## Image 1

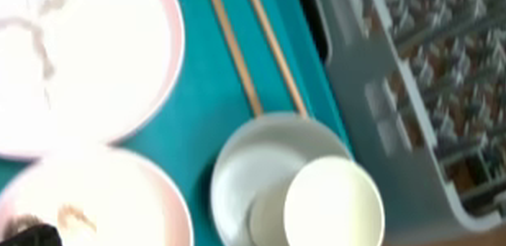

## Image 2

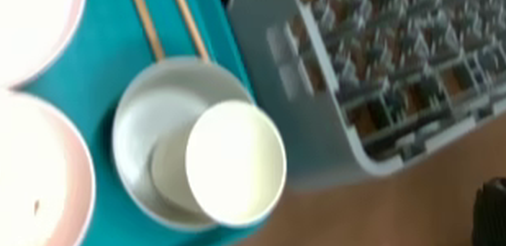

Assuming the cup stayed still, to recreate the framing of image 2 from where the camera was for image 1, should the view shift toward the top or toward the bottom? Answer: toward the bottom
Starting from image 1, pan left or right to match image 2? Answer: right
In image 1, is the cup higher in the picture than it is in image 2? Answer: no
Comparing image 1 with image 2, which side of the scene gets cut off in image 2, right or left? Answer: left
